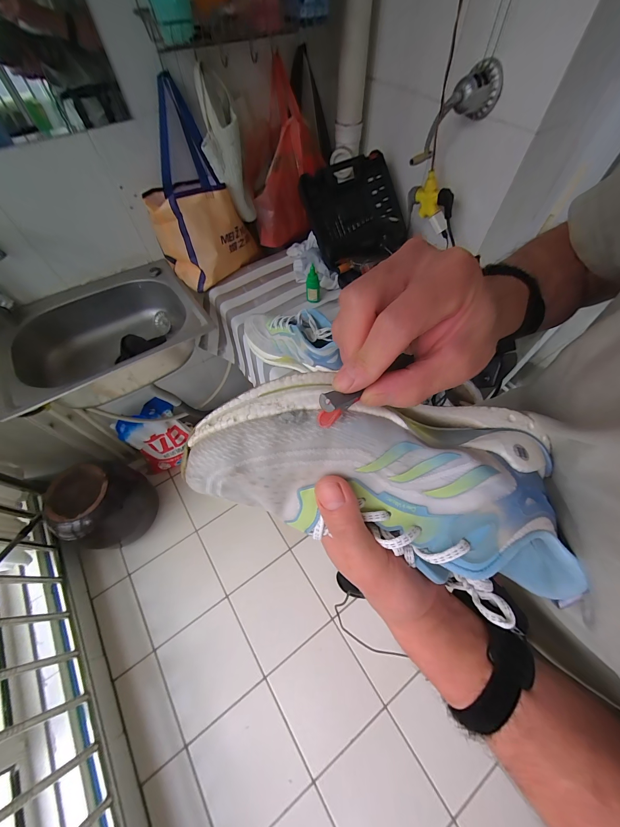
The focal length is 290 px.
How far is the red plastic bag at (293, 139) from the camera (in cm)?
85.8
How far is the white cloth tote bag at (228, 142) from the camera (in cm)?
75.6
